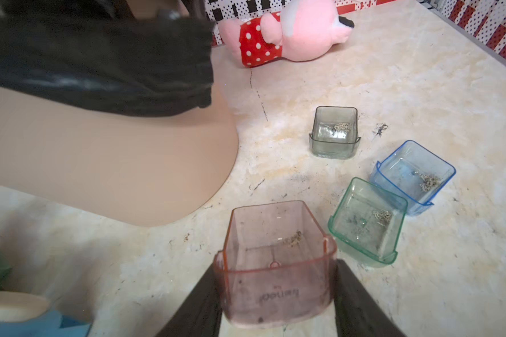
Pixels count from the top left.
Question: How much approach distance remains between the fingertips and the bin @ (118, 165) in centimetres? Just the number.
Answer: 6.5

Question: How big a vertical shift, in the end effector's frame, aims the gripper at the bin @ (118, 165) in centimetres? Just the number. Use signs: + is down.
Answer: -2.6

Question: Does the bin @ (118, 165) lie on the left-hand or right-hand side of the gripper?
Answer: left

